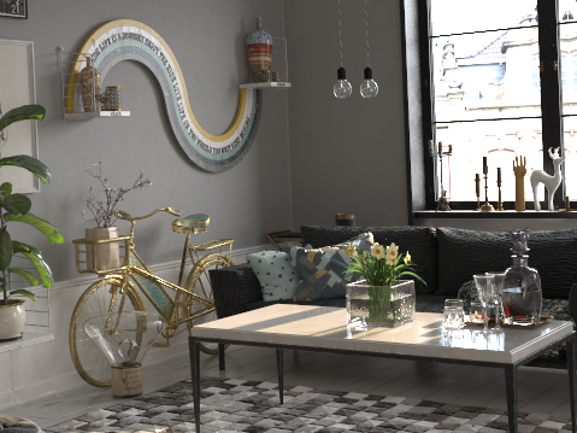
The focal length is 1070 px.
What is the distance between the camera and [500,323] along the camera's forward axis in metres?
4.50

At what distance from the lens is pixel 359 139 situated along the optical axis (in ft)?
24.6

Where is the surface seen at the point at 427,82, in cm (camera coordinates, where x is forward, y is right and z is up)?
(740, 95, 92)

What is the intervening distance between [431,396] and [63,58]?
2653mm

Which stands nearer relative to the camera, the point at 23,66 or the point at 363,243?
the point at 23,66

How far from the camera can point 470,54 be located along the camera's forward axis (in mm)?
39603

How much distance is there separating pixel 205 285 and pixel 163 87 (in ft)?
4.37

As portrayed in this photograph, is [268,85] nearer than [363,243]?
No

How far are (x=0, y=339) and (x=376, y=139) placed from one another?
3.28 metres

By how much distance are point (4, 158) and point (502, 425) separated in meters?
2.63

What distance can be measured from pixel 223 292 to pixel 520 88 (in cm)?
3408

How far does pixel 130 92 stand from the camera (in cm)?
628

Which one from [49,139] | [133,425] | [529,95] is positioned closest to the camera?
[133,425]

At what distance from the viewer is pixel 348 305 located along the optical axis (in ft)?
15.0

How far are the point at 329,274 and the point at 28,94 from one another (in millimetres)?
1941

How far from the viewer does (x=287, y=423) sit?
492cm

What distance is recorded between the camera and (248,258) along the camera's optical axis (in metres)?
6.22

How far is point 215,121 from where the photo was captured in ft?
23.0

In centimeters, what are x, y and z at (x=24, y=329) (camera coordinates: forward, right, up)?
(554, -139, -60)

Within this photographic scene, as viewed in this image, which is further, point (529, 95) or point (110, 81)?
point (529, 95)

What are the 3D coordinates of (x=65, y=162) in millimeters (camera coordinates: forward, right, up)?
(5805, -1230, 299)

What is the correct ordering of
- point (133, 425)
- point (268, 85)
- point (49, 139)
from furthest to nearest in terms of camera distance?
point (268, 85) → point (49, 139) → point (133, 425)

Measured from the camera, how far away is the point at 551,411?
16.7 ft
